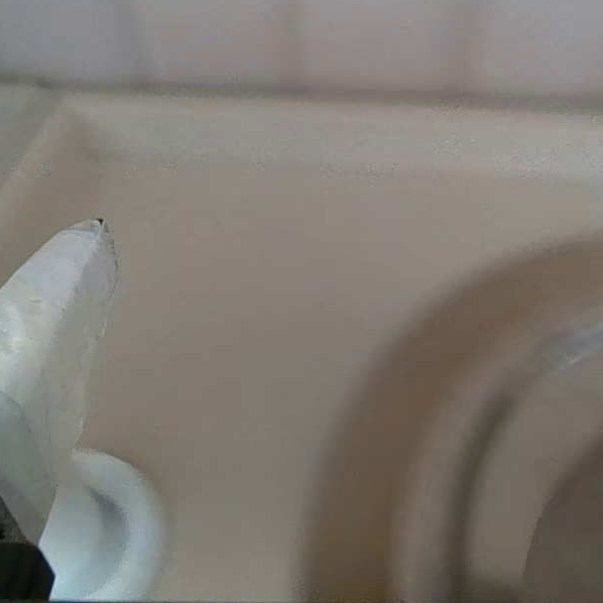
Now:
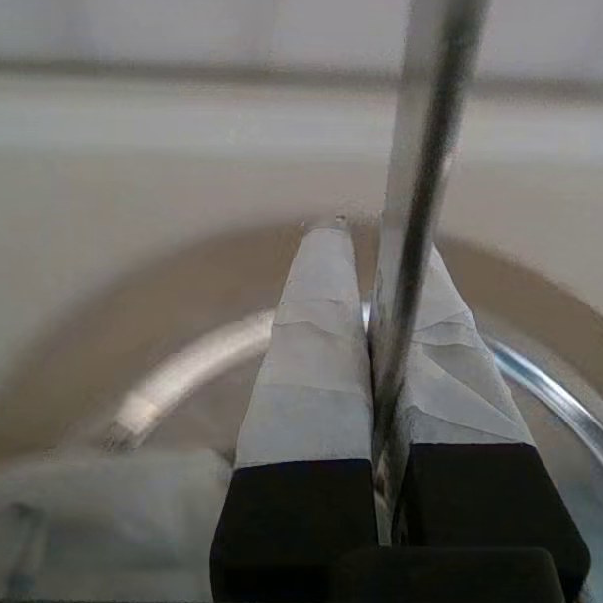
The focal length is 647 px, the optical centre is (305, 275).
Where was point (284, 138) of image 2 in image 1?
out of view
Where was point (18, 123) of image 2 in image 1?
[403, 135]
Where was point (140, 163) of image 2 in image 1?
[505, 172]
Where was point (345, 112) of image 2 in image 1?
out of view
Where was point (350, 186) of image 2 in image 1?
out of view
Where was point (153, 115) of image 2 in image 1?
[521, 129]
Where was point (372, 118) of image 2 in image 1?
out of view
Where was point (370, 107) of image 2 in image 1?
out of view
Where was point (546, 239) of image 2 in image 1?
out of view
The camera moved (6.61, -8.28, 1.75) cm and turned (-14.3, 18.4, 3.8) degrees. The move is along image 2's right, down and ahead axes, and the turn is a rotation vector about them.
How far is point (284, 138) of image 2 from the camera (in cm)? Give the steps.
Same point in image 1: out of view, so can't triangulate
Depth: about 30.6 cm
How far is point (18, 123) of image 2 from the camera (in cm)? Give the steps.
Same point in image 1: (403, 135)
Lens distortion: small
Corrected for the turn = (403, 135) rotated by (14.3, -18.4, -3.8) degrees = (175, -50)
Disparity in y = -50 - 123 = -173 px
Pixels from centre = -50 - 275 = -325 px
Depth = (focal length * move down - pixels from centre * move ahead) / disparity = (647 * (-8.28) - (-325) * 1.75) / (-173) = (-5357.16 - (-568.75)) / (-173) = -4788.41 / (-173) = 27.7 cm
